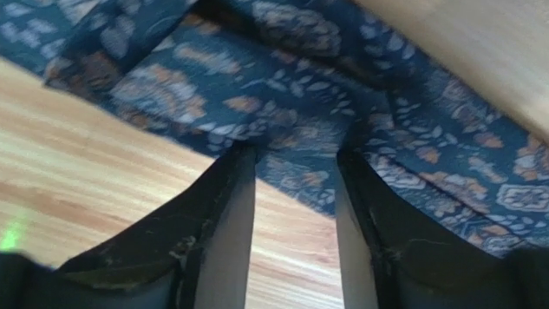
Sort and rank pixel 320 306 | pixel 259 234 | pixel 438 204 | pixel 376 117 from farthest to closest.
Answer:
pixel 320 306 > pixel 259 234 > pixel 438 204 > pixel 376 117

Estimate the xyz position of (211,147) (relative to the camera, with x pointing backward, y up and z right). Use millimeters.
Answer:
(-141, 2, -16)

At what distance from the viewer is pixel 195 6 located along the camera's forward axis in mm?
106

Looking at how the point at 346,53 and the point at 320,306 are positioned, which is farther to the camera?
the point at 320,306

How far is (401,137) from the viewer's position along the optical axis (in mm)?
134

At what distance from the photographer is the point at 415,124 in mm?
131

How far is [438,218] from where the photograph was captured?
0.533ft

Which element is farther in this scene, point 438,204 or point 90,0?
point 438,204

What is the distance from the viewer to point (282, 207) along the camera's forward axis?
18.4cm

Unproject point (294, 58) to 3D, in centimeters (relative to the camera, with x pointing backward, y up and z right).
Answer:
(-11.5, 2.0, 0.4)

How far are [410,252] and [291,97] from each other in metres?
0.05

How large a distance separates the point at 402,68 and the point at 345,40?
1.5 cm

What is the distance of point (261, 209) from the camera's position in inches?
7.40

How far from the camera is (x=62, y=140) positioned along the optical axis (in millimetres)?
163

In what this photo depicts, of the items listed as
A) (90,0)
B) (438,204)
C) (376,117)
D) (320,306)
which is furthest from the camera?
(320,306)

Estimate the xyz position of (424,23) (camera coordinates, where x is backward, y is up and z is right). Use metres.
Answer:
(-0.109, 0.026, 0.030)

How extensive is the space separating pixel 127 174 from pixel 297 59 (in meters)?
0.08

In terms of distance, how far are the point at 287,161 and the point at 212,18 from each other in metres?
0.05

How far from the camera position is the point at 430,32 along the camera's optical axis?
0.362 ft

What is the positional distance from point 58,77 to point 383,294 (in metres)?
0.09

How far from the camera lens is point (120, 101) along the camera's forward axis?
0.12 metres

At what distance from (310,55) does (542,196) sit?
0.08m

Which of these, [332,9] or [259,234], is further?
[259,234]
